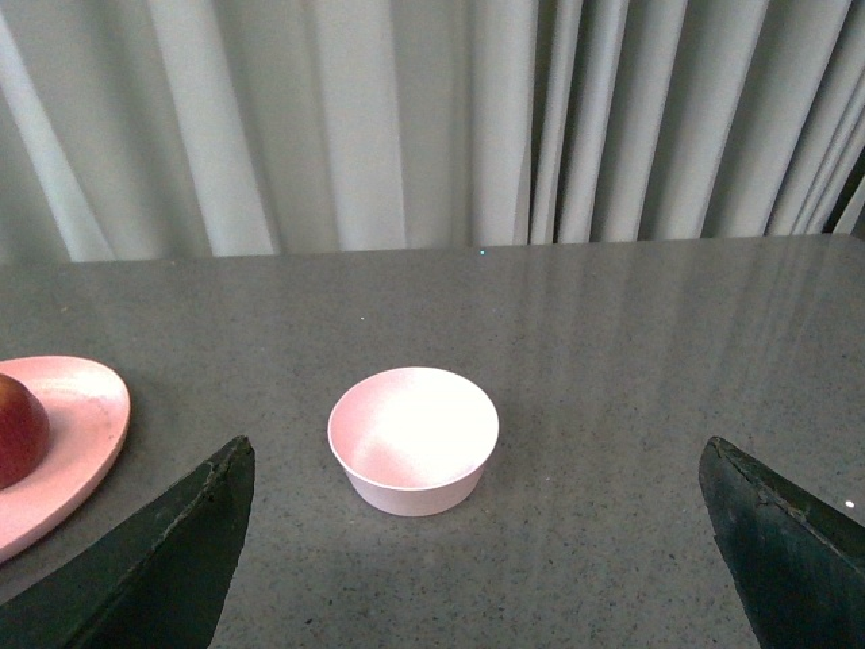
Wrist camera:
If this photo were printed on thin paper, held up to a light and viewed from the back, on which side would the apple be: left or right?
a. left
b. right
b
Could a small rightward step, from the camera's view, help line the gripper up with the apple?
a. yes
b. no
b
